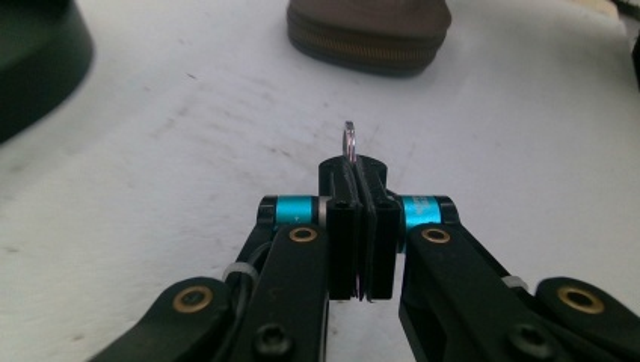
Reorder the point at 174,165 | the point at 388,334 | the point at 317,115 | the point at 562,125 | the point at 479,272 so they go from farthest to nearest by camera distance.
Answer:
the point at 562,125 → the point at 317,115 → the point at 174,165 → the point at 388,334 → the point at 479,272

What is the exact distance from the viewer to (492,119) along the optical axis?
21.3 centimetres

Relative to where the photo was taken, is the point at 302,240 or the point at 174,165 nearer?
the point at 302,240

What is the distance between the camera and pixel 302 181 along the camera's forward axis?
0.523ft

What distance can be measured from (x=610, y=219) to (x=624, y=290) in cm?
4.2

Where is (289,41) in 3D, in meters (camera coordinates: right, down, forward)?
(-0.022, -0.102, 0.238)

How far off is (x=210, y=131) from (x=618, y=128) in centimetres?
27.1

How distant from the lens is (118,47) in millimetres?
207

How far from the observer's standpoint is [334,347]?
11.6 cm

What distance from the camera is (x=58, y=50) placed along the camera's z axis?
16.0 centimetres

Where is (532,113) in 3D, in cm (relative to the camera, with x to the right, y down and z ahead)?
(14.8, -4.6, 22.4)

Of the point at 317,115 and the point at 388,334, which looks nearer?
the point at 388,334

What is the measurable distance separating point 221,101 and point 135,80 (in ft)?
0.17

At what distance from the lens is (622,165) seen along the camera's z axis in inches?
7.97

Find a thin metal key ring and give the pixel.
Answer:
(349, 142)

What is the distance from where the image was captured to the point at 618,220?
173 millimetres

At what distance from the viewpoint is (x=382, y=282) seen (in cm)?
8.3

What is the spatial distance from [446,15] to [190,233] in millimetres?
211
